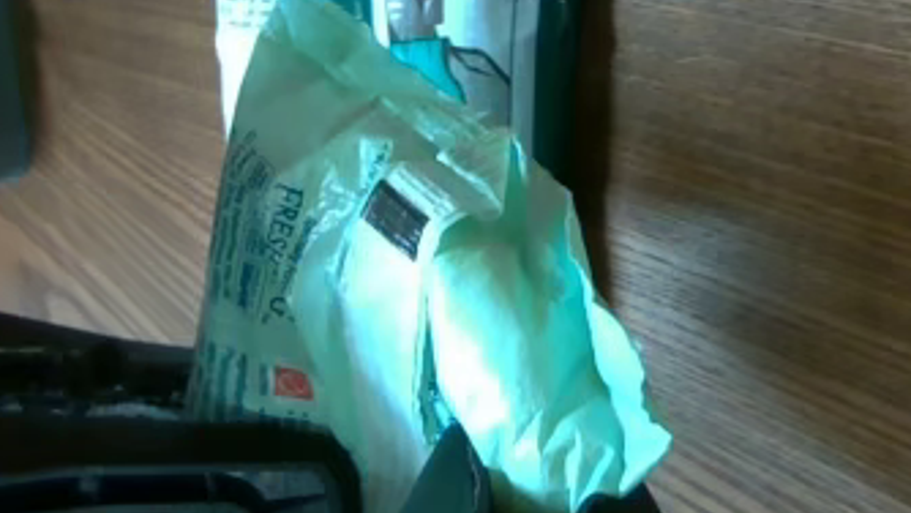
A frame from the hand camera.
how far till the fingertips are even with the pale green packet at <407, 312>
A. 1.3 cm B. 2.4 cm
A
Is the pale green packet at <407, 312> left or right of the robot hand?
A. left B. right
A
